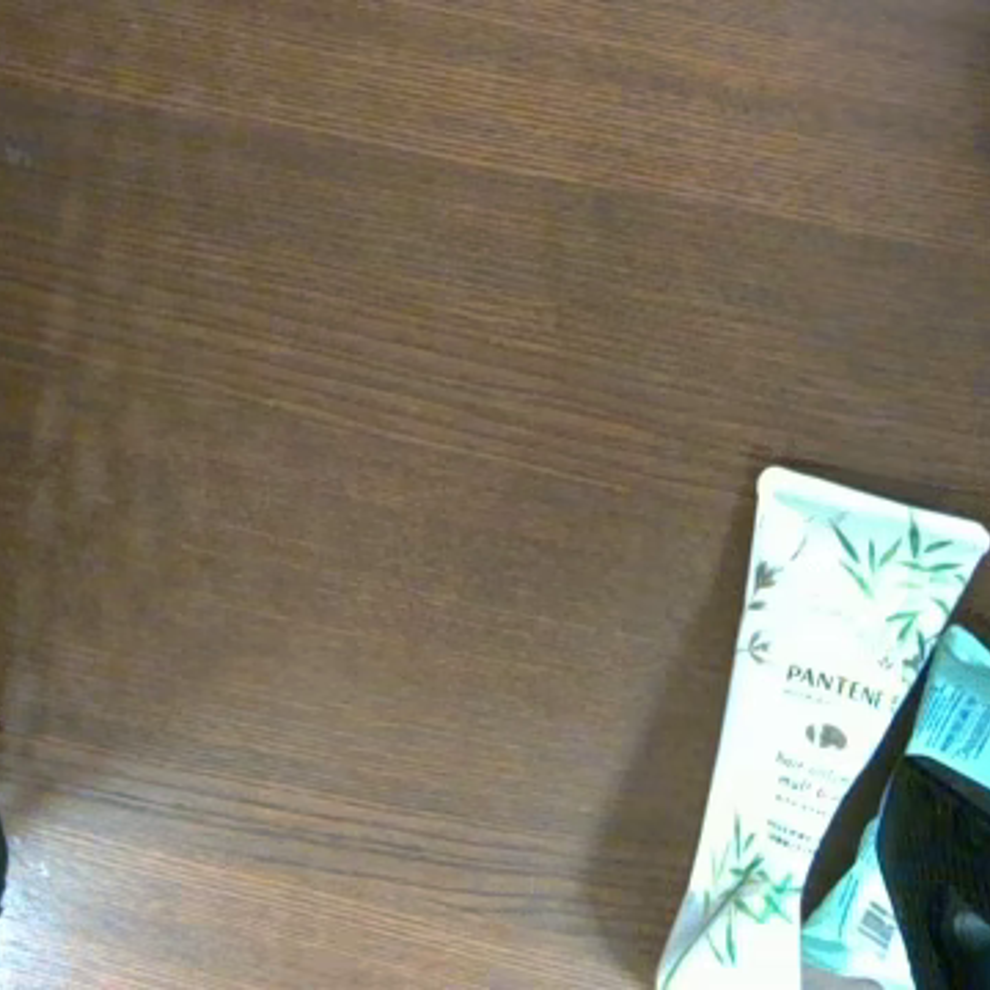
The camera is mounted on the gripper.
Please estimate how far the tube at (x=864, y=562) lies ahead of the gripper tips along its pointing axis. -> 7.3 inches
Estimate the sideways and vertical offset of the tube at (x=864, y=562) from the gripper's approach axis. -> right 5.4 inches, down 3.0 inches
